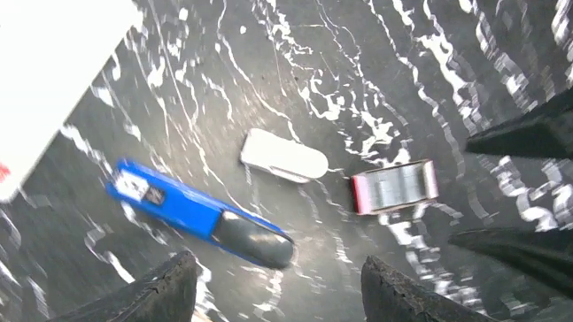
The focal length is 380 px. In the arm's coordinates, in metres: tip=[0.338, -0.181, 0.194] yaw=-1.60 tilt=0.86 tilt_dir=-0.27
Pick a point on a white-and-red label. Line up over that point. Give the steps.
White-and-red label: pixel (12, 88)
Where the gripper would land: (231, 231)
Gap right in the image: about -0.152 m
Gap up in the image: about 0.103 m
Image right, in the arm's axes = (cos(yaw), sin(yaw)) = (cos(-1.60), sin(-1.60)) = (-0.029, -1.000)
Image up, in the arm's axes = (-sin(yaw), cos(yaw)) = (1.000, -0.029)
Move = gap right * image right + gap up * image up = -0.152 * (-0.029, -1.000) + 0.103 * (1.000, -0.029) = (0.107, 0.149) m
Target = tip + move = (0.338, -0.181) + (0.107, 0.149) = (0.445, -0.032) m
Distance to move = sqrt(0.107^2 + 0.149^2) = 0.183 m
Lined up before the move (within 0.02 m)? 0.183 >= 0.02, so no
